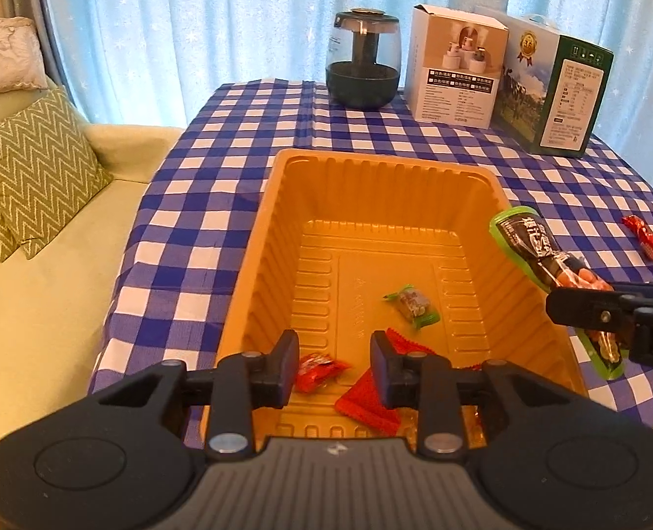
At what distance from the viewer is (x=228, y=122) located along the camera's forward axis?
1.713 ft

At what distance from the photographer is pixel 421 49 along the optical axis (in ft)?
1.59

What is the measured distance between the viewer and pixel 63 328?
63.2 centimetres

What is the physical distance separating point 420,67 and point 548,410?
1.819 feet

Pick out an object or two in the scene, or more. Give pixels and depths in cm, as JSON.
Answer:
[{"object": "red candy", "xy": [317, 371], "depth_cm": 23.9}, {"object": "orange plastic tray", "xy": [386, 165], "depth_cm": 32.9}, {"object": "green-wrapped candy", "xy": [413, 304], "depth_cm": 27.6}, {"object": "red zigzag-edged packet", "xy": [366, 400], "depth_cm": 22.5}, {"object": "long green-and-black snack packet", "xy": [533, 253], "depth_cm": 17.6}, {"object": "zigzag cushion", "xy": [27, 174], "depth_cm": 71.5}]

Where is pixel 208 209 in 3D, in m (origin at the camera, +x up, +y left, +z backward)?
(0.058, 0.124, -0.368)

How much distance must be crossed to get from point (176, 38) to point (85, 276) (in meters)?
0.66

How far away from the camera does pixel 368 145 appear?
18.87 inches

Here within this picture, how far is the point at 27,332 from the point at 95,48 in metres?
0.90

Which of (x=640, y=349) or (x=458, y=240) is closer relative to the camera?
(x=640, y=349)

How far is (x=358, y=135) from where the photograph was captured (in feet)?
1.64

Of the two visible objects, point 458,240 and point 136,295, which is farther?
point 458,240

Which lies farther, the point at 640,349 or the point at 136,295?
the point at 136,295

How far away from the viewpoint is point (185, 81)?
896mm

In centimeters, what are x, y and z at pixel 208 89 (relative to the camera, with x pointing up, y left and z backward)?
(49.0, 33.7, -91.1)

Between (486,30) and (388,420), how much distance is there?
21.31 inches

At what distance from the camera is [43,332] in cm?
61.4

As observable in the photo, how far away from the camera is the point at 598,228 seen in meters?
0.38
